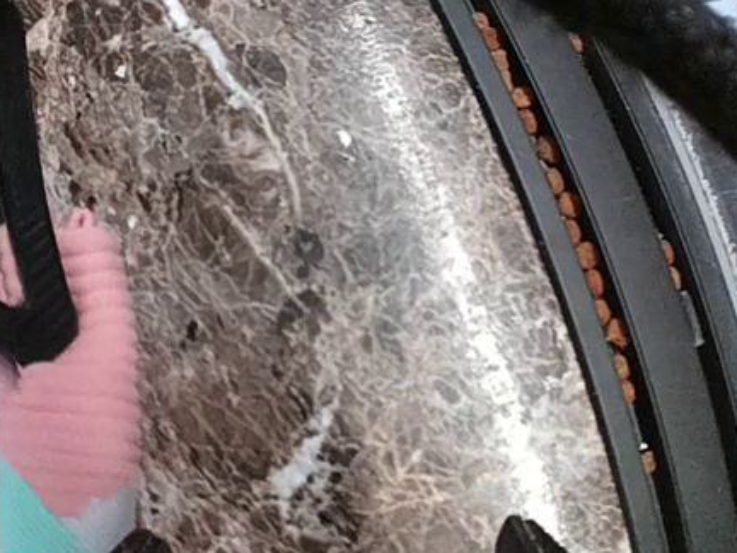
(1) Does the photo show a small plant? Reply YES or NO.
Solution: NO
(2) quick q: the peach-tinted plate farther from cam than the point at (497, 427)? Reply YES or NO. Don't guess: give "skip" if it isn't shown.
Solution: skip
